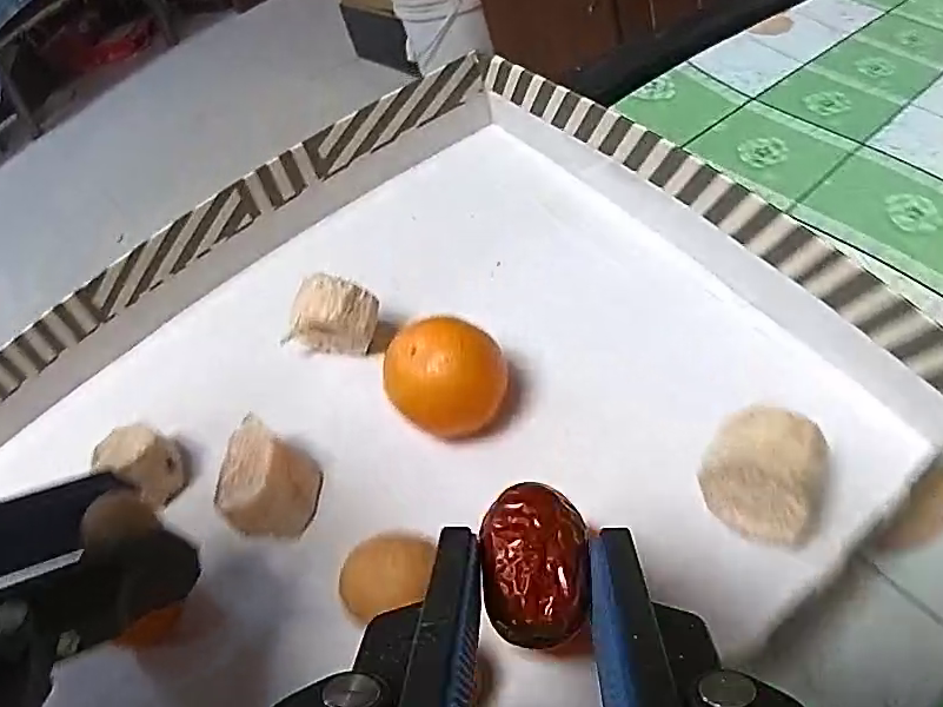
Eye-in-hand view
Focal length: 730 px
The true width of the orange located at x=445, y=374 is 34 mm.
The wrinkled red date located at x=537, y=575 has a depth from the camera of 116 mm.
